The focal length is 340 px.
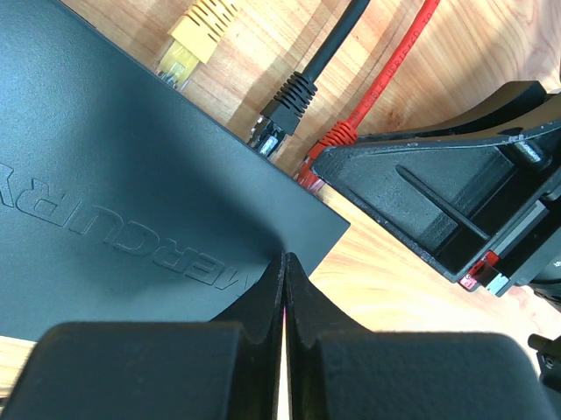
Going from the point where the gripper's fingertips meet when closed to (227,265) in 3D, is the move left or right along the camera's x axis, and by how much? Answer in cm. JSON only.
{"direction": "left", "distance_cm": 2.3}

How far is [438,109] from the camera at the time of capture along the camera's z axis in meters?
0.188

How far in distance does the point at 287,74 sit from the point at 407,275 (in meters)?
0.170

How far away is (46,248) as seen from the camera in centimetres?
10.8

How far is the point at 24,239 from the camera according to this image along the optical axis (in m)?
0.104

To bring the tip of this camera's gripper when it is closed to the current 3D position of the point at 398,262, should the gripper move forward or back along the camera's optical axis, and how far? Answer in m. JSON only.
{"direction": "forward", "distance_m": 0.085}

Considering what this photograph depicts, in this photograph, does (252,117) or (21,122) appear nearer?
(21,122)

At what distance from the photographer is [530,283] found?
175mm

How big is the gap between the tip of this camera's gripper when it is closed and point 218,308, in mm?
36

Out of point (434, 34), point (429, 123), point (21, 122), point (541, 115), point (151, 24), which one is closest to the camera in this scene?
point (21, 122)

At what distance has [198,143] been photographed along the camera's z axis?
0.372ft

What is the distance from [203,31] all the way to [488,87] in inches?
6.60

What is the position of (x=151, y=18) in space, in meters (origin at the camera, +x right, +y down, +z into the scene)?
(-0.045, -0.064, 0.112)

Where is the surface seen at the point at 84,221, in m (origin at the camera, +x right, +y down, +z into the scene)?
(-0.066, 0.003, 0.110)

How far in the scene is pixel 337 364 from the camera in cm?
3.1

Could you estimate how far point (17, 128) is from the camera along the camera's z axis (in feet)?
0.300

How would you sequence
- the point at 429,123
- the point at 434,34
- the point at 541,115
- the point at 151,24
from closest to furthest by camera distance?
the point at 151,24 < the point at 541,115 < the point at 434,34 < the point at 429,123

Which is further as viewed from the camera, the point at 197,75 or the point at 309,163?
the point at 309,163

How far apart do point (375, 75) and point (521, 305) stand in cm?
34.4

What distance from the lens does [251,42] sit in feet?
0.423

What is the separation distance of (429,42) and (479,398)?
0.177 meters

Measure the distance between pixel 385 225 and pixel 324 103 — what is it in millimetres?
61

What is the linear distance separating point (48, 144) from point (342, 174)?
0.335 feet

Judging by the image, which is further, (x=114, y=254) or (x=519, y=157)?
(x=519, y=157)

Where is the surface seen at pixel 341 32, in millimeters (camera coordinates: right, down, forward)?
(22, -72, 135)

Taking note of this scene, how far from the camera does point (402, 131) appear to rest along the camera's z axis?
0.164 m

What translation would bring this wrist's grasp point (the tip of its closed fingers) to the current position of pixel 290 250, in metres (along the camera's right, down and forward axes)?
(0.003, -0.004, 0.002)
